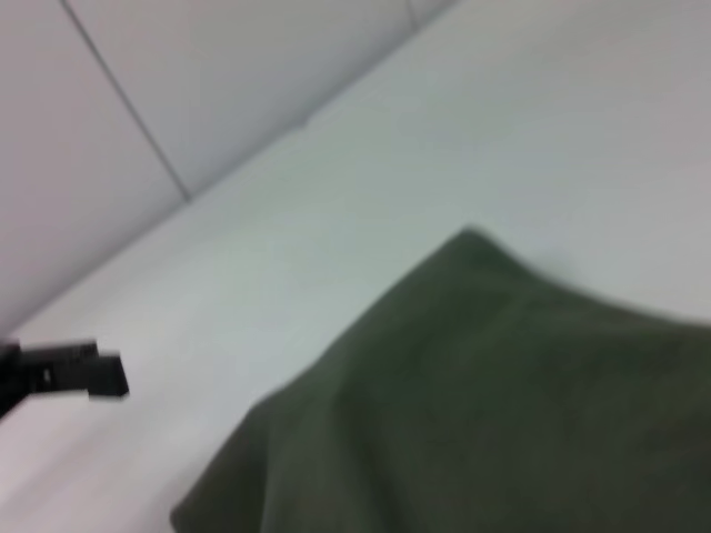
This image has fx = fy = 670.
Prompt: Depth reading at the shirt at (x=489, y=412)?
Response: About 0.29 metres.

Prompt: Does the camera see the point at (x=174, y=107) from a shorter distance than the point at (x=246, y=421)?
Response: Nope.

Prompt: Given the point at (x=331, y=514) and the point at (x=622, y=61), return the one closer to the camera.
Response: The point at (x=331, y=514).

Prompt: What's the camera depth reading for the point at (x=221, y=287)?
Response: About 0.58 metres.

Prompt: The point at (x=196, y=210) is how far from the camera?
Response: About 0.76 metres.

